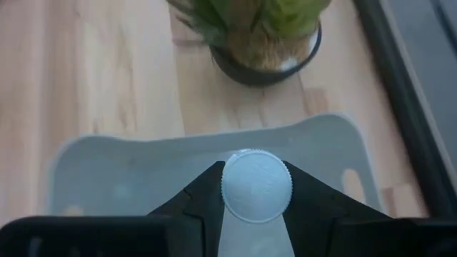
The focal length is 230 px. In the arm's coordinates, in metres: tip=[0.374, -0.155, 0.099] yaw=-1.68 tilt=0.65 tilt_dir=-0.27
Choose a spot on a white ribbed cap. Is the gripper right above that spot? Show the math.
White ribbed cap: at (256, 186)
Spot straight below the gripper: (252, 169)
Offset right in the image ≈ -0.005 m
Offset up in the image ≈ -0.010 m
Image right, in the arm's axes = (cos(yaw), sin(yaw)) = (cos(-1.68), sin(-1.68)) = (-0.109, -0.994)
Image up, in the arm's axes = (-sin(yaw), cos(yaw)) = (0.994, -0.109)
Move = offset right × image right + offset up × image up = -0.005 × (-0.109, -0.994) + (-0.010) × (0.994, -0.109) = (-0.009, 0.006) m
New position = tip + move = (0.374, -0.155) + (-0.009, 0.006) = (0.365, -0.149) m
Length of the move = √((-0.009)² + 0.006²) = 0.011 m
Lined up (within 0.02 m)? 0.011 < 0.02, so yes
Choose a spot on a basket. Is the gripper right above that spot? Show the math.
Basket: at (128, 178)
Spot straight below the gripper: (252, 169)
Offset right in the image ≈ -0.088 m
Offset up in the image ≈ 0.002 m
Image right, in the arm's axes = (cos(yaw), sin(yaw)) = (cos(-1.68), sin(-1.68)) = (-0.109, -0.994)
Image up, in the arm's axes = (-sin(yaw), cos(yaw)) = (0.994, -0.109)
Move = offset right × image right + offset up × image up = -0.088 × (-0.109, -0.994) + 0.002 × (0.994, -0.109) = (0.012, 0.087) m
New position = tip + move = (0.374, -0.155) + (0.012, 0.087) = (0.386, -0.068) m
Length of the move = √(0.012² + 0.087²) = 0.088 m
Lined up (within 0.02 m)? 0.088 ≥ 0.02, so no
